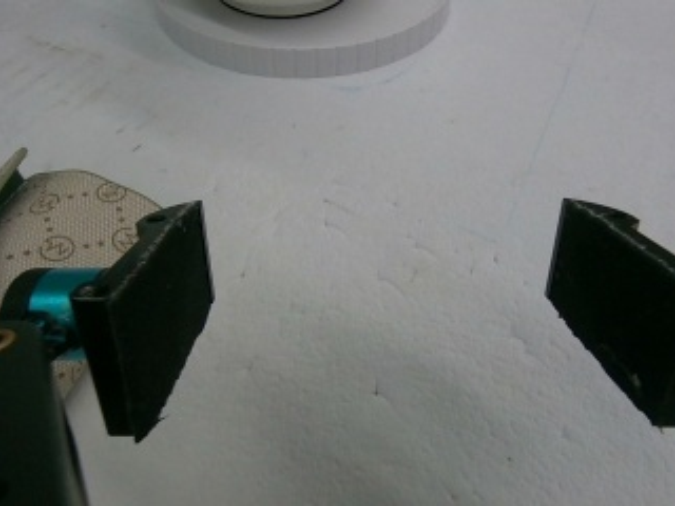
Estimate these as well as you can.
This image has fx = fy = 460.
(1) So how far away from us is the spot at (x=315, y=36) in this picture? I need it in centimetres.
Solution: Its depth is about 21.8 cm.
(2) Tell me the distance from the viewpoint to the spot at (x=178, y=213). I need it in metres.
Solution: I'd say 0.095 m.
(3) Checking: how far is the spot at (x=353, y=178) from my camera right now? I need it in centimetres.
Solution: Somewhere near 18.1 cm.
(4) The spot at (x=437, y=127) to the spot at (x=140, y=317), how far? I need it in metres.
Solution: My estimate is 0.160 m.
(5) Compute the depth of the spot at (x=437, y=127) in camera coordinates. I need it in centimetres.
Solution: Approximately 20.0 cm.
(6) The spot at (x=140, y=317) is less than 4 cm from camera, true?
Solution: no
